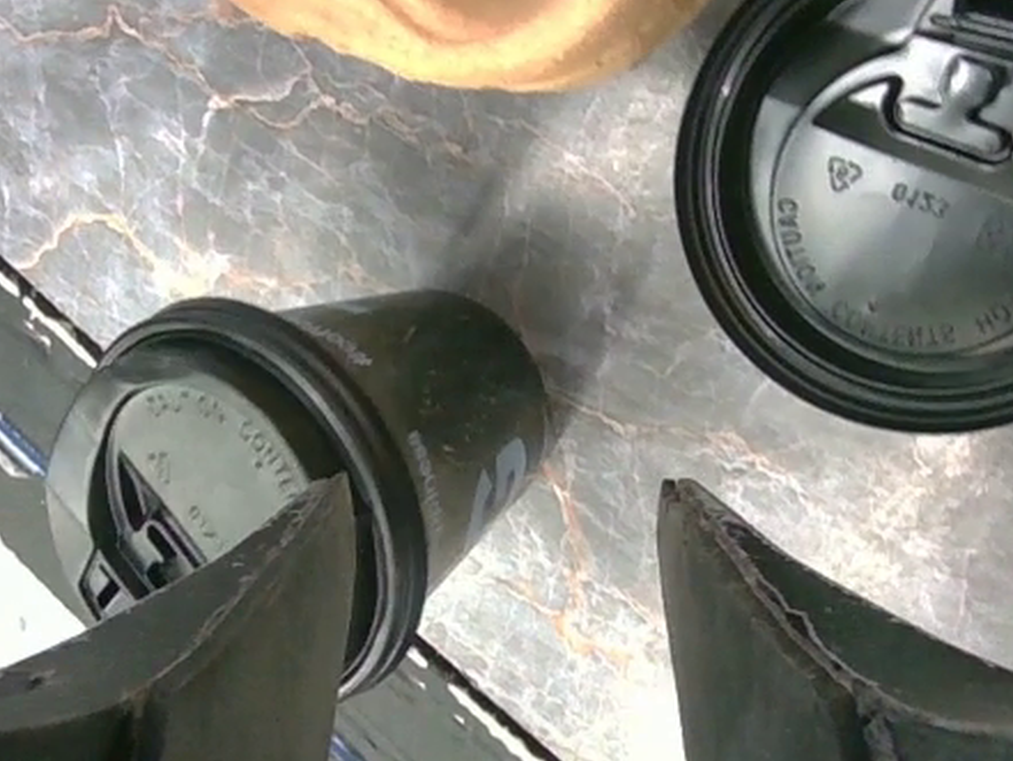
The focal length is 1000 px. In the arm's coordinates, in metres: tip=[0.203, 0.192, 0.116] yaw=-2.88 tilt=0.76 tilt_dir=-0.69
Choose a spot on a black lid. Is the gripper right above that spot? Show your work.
Black lid: at (947, 171)
Where the gripper would land: (724, 340)
Offset right in the image ≈ 0.048 m
Offset up in the image ≈ 0.044 m
Image right, in the arm's axes = (cos(yaw), sin(yaw)) = (cos(-2.88), sin(-2.88)) = (-0.966, -0.259)
Image up, in the arm's axes = (-sin(yaw), cos(yaw)) = (0.259, -0.966)
Move = offset right · image right + offset up · image up = 0.048 · (-0.966, -0.259) + 0.044 · (0.259, -0.966) = (-0.035, -0.055) m
Target = tip + move = (0.203, 0.192) + (-0.035, -0.055) = (0.168, 0.137) m
Length of the move = √((-0.035)² + (-0.055)²) = 0.065 m
Lined up (within 0.02 m)? 0.065 ≥ 0.02, so no
